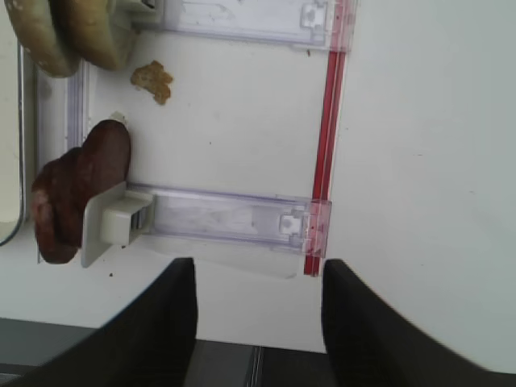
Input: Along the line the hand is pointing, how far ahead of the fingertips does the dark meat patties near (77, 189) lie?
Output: 0.094 meters
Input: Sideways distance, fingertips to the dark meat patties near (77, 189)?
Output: Left: 0.095 meters
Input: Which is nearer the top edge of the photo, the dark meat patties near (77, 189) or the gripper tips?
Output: The dark meat patties near (77, 189)
